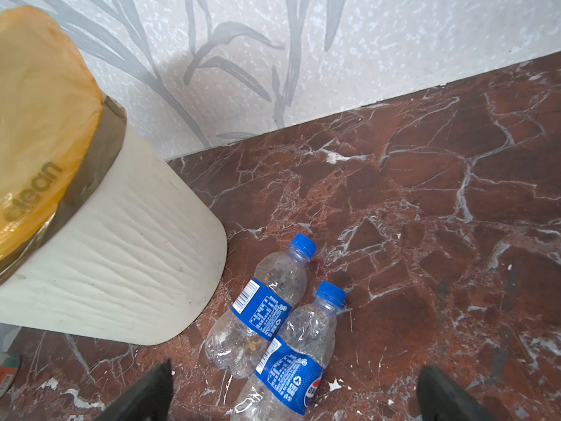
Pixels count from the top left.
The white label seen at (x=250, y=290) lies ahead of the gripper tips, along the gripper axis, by 6.4in.
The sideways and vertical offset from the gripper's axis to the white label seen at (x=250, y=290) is 1.6in to the left and 3.8in down.
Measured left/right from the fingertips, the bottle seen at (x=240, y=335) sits 1.9in to the left.
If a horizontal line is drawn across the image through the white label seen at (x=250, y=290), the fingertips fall below it.
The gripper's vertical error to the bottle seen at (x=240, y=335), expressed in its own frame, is 4.8in down.
